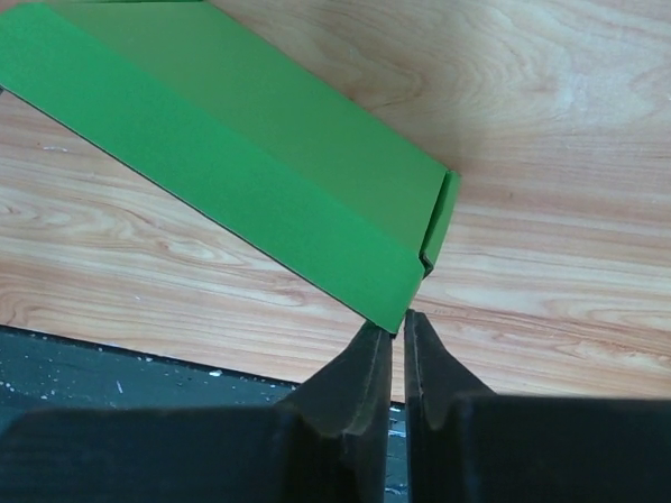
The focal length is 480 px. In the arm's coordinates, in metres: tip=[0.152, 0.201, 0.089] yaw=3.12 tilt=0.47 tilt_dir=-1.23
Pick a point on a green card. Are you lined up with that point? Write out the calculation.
Green card: at (162, 81)
Spot straight below the gripper: (416, 233)
Gap right in the picture ≈ -0.056 m
Gap up in the picture ≈ 0.072 m
Picture right, in the arm's axes = (cos(yaw), sin(yaw)) = (cos(3.12), sin(3.12)) = (-1.000, 0.022)
Picture up, in the arm's axes = (-sin(yaw), cos(yaw)) = (-0.022, -1.000)
Move = gap right × picture right + gap up × picture up = -0.056 × (-1.000, 0.022) + 0.072 × (-0.022, -1.000) = (0.054, -0.073) m
Goal = tip + move = (0.152, 0.201) + (0.054, -0.073) = (0.206, 0.128) m
Length of the move = √(0.054² + (-0.073)²) = 0.091 m
Lined up (within 0.02 m)? 0.091 ≥ 0.02, so no
